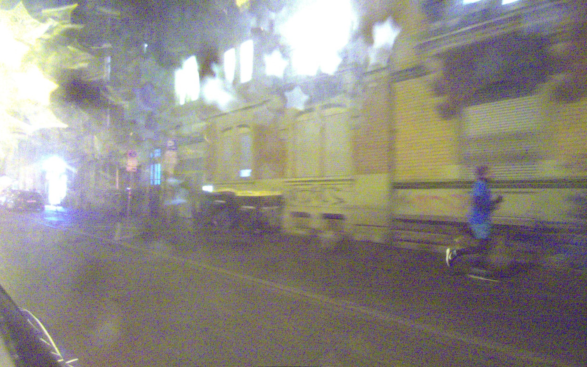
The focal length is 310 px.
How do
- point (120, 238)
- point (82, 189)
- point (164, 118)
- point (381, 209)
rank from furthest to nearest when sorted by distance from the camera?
point (82, 189) → point (164, 118) → point (120, 238) → point (381, 209)

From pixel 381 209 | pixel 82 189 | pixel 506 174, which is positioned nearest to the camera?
pixel 506 174

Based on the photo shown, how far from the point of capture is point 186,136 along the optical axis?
14108mm

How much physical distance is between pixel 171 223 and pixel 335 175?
985 centimetres

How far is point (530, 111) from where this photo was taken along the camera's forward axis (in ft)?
19.7

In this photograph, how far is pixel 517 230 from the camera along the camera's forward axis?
18.9 ft

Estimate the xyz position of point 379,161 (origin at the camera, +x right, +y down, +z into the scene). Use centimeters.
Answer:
(232, -51, 778)

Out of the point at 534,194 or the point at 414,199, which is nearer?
the point at 534,194

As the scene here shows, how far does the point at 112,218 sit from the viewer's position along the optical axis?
16.4m

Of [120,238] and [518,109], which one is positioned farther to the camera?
[120,238]

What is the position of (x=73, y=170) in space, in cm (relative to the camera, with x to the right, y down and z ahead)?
(-1832, -97, 2591)

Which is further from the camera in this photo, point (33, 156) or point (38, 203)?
point (33, 156)

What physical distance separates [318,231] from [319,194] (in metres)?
1.05

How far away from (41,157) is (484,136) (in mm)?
43036

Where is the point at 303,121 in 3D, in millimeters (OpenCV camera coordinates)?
(461, -1868, 9691)

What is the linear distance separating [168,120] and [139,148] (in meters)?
3.63

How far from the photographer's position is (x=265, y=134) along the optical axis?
35.1ft

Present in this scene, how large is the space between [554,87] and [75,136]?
31.0 m

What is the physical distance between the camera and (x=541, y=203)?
5.66 m

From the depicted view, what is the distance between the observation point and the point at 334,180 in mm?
8546

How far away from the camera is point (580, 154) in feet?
17.5

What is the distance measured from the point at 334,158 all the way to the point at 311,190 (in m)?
1.15

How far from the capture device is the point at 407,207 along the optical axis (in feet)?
23.8
